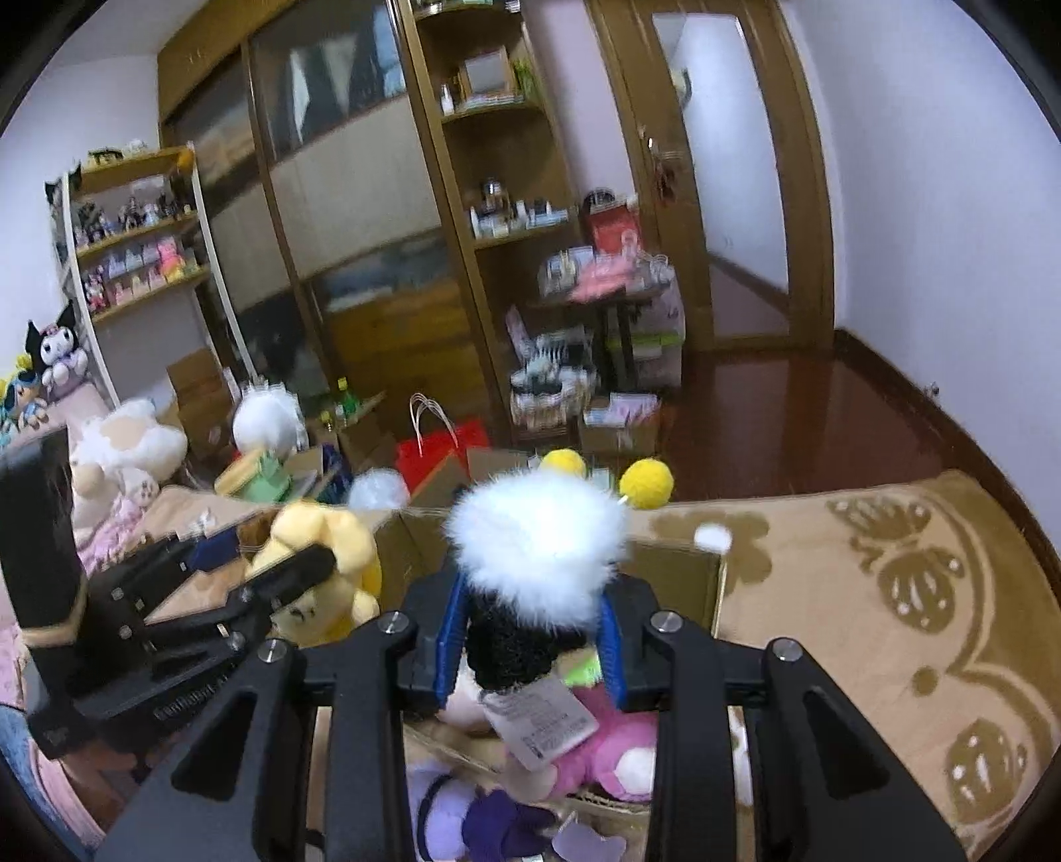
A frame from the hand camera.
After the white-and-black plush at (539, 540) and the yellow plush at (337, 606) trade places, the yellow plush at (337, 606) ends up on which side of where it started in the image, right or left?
Right.
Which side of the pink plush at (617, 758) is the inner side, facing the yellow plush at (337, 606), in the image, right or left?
Left.
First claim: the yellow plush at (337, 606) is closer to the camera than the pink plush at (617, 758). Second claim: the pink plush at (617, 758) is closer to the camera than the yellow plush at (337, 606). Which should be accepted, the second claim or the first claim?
The second claim.
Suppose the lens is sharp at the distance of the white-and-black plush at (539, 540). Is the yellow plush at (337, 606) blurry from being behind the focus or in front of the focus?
Behind the focus.
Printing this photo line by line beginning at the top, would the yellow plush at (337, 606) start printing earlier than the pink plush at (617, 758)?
Yes.
